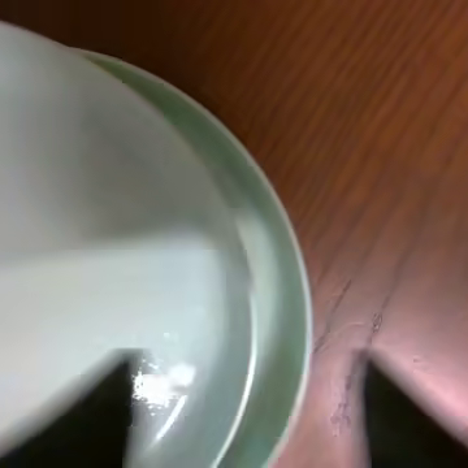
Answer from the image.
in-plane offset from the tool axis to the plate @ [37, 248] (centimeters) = left by 7.2 and up by 0.5
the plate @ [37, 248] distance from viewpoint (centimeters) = 14.6
